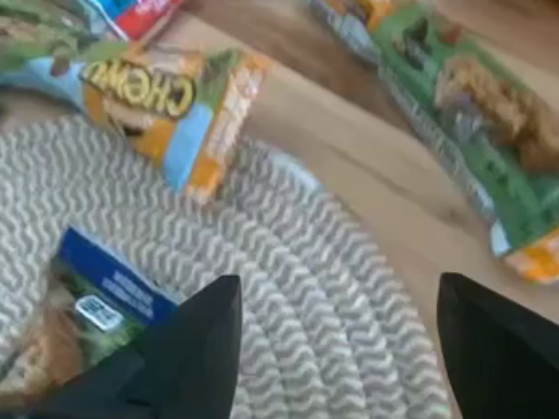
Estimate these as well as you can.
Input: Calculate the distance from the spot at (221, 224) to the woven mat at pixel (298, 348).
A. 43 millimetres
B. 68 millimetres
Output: A
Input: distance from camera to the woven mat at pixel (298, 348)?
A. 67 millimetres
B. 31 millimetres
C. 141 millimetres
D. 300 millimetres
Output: C
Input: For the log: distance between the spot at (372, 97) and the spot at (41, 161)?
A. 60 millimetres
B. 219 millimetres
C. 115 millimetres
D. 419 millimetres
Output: C
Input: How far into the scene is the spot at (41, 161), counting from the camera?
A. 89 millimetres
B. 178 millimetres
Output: B
